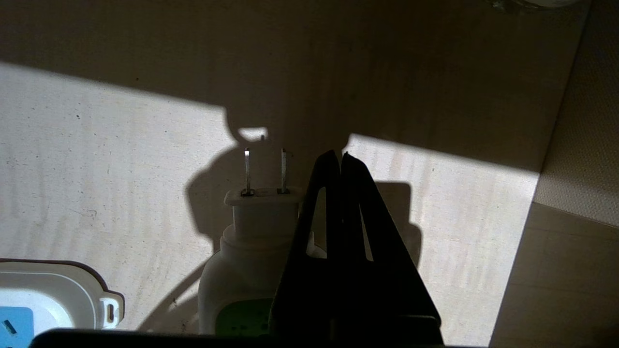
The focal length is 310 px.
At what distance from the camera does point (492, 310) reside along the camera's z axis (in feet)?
0.667

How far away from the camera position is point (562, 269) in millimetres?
1033

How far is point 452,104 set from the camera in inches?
7.14

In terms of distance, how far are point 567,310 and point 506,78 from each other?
1272 mm

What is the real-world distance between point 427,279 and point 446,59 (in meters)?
0.133

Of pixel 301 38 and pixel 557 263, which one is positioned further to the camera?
pixel 557 263

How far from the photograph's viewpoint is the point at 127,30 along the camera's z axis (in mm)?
161

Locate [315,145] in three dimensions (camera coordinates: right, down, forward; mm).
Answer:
(4, -16, 179)

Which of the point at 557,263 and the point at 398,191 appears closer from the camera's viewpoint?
the point at 398,191

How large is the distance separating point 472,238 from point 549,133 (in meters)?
0.079

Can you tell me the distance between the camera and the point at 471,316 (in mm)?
203

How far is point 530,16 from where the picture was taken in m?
0.178

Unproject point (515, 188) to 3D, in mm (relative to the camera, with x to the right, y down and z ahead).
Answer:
(129, 9, 193)

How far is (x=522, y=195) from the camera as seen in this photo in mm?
194

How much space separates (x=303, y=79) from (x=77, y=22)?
0.118 m

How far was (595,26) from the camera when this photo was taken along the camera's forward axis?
0.576 feet

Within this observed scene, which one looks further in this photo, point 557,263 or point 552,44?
point 557,263

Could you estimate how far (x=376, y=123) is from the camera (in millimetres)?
180

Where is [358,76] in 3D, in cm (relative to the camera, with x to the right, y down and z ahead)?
(2.7, -5.5, 17.5)

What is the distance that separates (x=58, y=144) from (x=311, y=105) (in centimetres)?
13.7

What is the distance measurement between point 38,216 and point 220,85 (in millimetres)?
123
